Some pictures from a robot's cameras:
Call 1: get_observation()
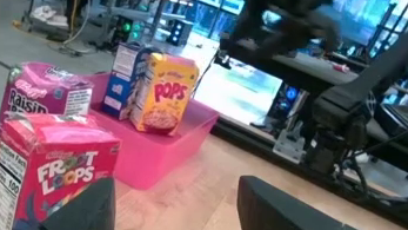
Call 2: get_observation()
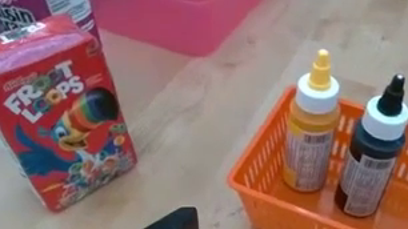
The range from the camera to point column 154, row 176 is 35.4 cm.
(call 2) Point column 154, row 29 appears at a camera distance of 47.2 cm.
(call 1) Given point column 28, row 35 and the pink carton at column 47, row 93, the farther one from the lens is point column 28, row 35.
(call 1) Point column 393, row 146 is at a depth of 101.1 cm.
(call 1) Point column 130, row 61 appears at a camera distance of 59.7 cm.
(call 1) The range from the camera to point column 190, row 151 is 58.0 cm.
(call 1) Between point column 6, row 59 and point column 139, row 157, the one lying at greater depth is point column 6, row 59.
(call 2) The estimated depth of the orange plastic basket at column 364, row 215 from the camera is 30.1 cm.
